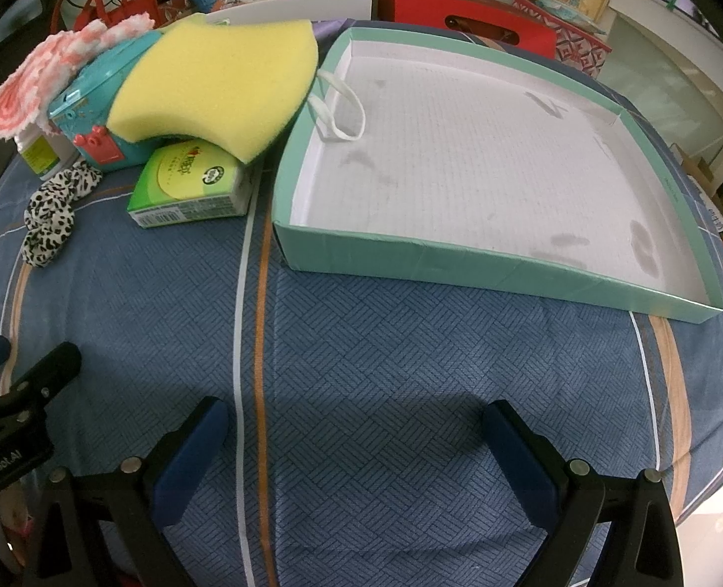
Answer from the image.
Q1. What depth would a depth sensor at the camera report for pixel 301,92? Tell me briefly.
A1. 0.116 metres, roughly.

Q2. Depth to the green tissue packet at 188,185, please. Tell me briefly.
A2. 0.118 metres, roughly.

Q3. Is the camera more than 0.04 metres away from the yellow curved foam sponge at 218,85? Yes or no?
A3. Yes

Q4. Distance of pixel 270,338 from the lens? Tell me briefly.
A4. Close to 0.111 metres.

Q5. Depth to pixel 224,489, please. Answer in a sentence.
A5. It's roughly 0.086 metres from the lens.

Q6. Depth estimate for pixel 213,402, please. Answer in a sentence.
A6. Pixel 213,402 sits about 0.089 metres away.

